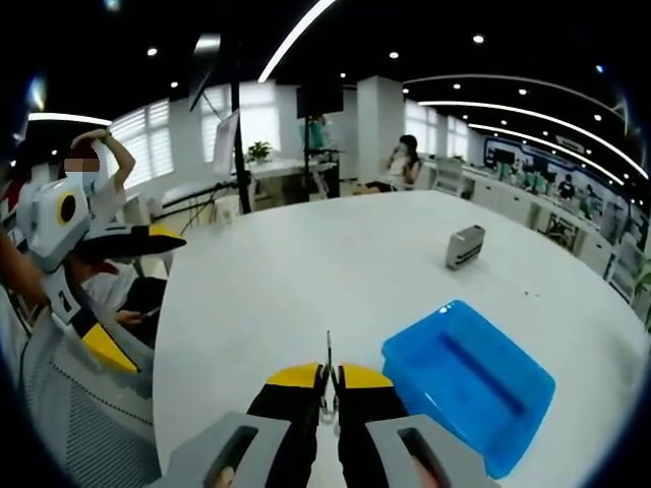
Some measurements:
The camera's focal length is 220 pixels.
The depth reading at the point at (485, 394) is 14.8 centimetres.
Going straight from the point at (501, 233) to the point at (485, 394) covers 59.0 centimetres.
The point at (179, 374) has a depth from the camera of 17.9 centimetres.
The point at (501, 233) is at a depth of 52.3 centimetres.
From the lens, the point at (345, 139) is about 435.3 centimetres away.
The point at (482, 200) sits 202.3 centimetres from the camera.
